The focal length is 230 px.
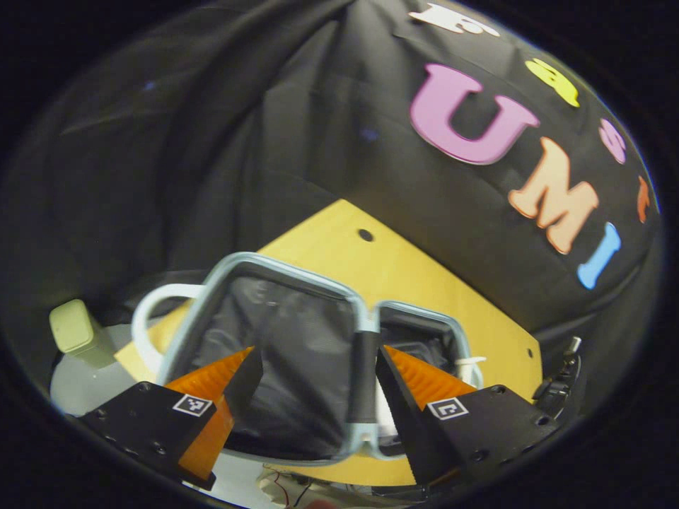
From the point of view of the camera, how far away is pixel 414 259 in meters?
0.659

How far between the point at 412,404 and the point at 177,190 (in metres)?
0.730

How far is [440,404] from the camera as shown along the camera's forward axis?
6.2cm

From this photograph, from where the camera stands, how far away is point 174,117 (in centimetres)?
32.9

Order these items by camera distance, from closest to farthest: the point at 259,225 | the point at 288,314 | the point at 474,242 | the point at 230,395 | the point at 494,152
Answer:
the point at 230,395
the point at 288,314
the point at 494,152
the point at 474,242
the point at 259,225

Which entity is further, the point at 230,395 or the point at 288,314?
the point at 288,314

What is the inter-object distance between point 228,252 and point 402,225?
0.714 meters

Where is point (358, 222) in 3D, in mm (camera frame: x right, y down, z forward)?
(58, -112, 684)

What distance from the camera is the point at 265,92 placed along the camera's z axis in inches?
19.44

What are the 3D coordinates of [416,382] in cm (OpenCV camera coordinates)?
(3.9, 7.2, 9.1)

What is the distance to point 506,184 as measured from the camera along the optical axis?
475mm

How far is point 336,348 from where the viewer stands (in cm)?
28.0

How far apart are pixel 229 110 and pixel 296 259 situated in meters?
0.522

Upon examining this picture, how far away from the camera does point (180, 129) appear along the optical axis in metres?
0.373

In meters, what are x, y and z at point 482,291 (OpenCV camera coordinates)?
(0.517, 0.147, 0.686)

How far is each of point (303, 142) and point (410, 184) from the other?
0.365 metres

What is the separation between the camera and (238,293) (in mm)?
287

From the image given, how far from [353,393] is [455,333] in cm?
25.9

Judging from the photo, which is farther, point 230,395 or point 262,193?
point 262,193

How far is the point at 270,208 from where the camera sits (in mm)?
802

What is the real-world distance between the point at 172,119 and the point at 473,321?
1.010 meters

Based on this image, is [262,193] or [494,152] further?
[262,193]

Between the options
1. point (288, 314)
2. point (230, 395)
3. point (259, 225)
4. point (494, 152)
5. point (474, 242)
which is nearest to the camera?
point (230, 395)
